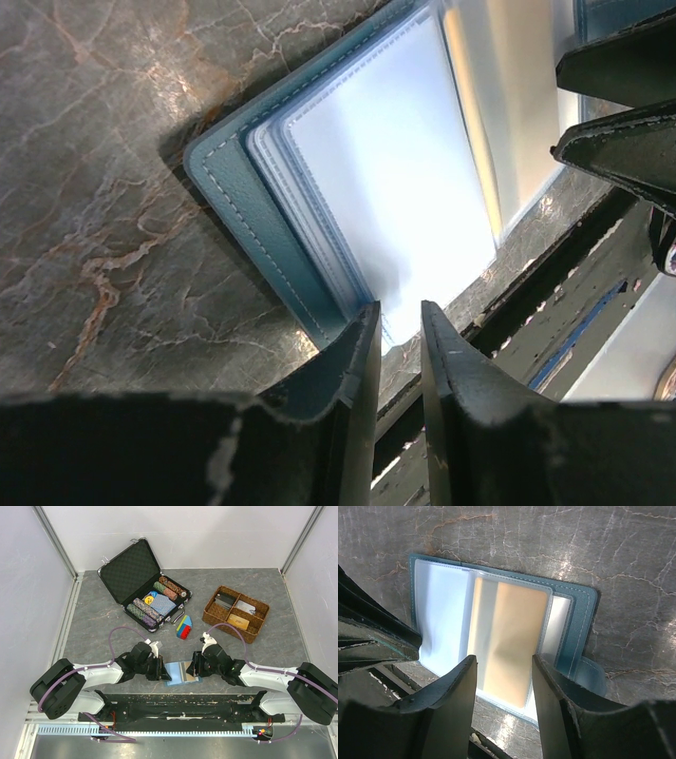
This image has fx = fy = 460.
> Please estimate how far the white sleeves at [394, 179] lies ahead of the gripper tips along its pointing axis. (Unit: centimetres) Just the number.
2.0
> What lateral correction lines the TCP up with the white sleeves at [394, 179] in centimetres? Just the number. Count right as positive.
-0.1
